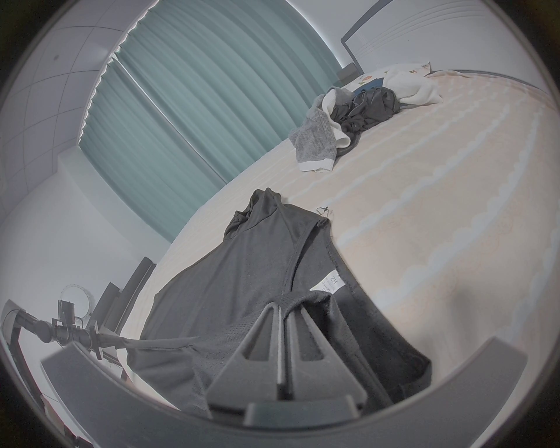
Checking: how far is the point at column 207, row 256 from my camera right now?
approximately 0.355m
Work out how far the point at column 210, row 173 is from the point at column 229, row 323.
approximately 1.735m
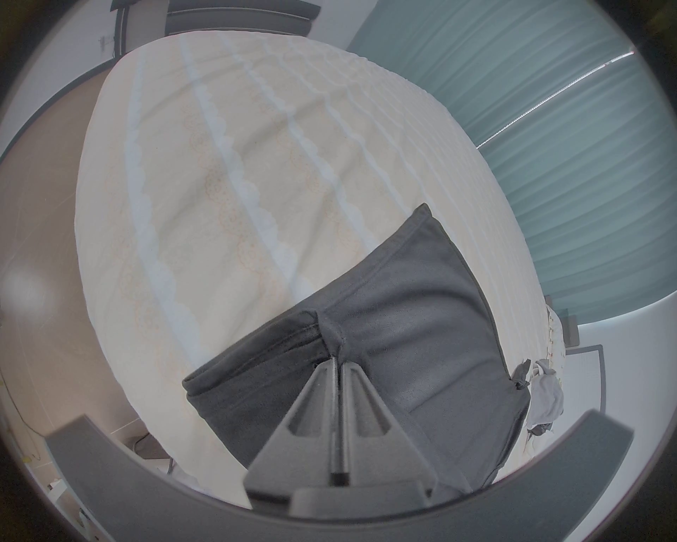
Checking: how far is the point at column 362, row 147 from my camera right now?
approximately 0.197m
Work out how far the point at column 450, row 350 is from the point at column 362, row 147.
approximately 0.256m
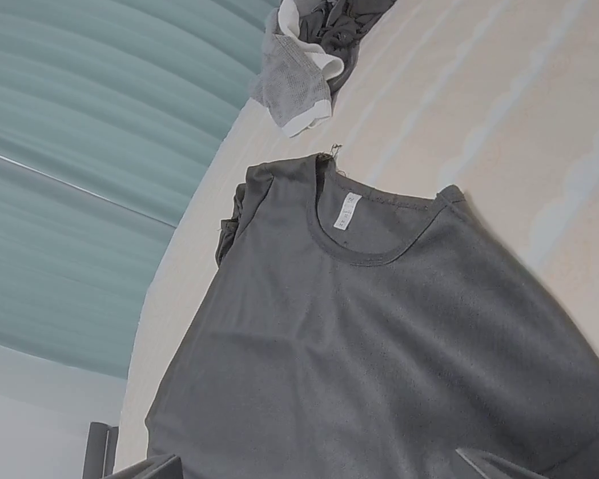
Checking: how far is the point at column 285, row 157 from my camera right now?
approximately 0.451m
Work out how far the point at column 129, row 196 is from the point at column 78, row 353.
approximately 1.431m
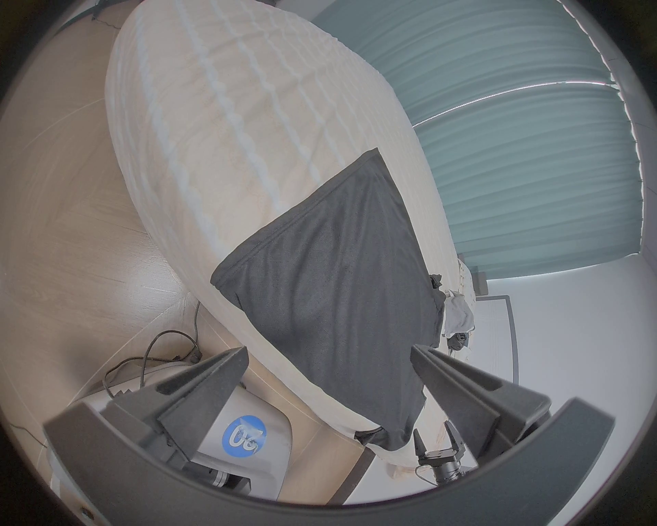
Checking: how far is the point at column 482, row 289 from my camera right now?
approximately 1.418m
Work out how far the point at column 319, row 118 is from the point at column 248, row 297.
approximately 0.286m
